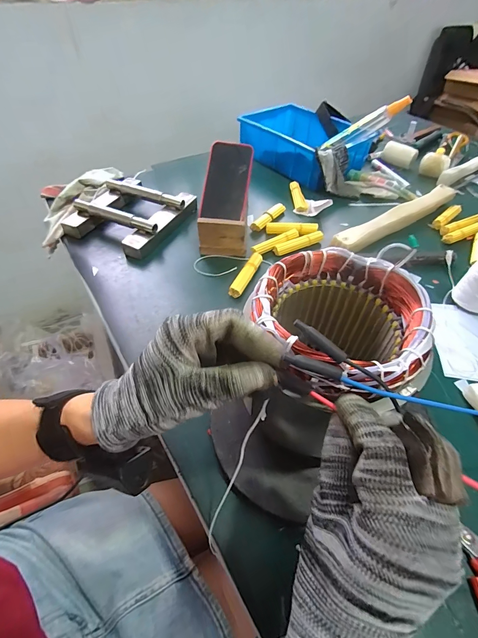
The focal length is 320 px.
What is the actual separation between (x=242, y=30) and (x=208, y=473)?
1424mm

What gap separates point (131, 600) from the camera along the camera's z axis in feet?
1.239

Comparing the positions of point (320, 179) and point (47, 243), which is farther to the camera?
point (320, 179)

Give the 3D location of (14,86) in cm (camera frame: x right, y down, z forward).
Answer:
(-63.8, -66.2, 87.9)

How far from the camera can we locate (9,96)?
89.4cm

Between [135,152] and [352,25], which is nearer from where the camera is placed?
[135,152]

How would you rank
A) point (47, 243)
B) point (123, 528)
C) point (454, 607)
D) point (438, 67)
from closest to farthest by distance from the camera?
point (454, 607) → point (123, 528) → point (47, 243) → point (438, 67)

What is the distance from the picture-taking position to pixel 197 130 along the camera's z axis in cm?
122.6

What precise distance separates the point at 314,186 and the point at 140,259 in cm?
42.1

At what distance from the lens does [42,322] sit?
1332mm

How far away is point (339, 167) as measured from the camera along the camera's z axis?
66.9cm

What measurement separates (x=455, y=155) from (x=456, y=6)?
1114 millimetres

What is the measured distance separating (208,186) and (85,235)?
24.6 cm

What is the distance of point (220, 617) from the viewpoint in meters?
0.395

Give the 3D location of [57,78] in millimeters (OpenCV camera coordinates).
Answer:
(-523, -694, 892)

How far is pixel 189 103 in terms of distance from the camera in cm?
115.7

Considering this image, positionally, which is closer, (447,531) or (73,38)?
(447,531)

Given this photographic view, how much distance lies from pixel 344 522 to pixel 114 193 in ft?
2.197

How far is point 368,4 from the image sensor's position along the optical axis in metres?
1.205

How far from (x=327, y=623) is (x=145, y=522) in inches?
15.33

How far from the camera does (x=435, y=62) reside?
1403 millimetres

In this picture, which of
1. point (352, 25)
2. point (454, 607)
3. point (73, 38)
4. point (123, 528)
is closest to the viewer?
point (454, 607)

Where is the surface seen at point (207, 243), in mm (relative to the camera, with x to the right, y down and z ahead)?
(-54, -130, 540)
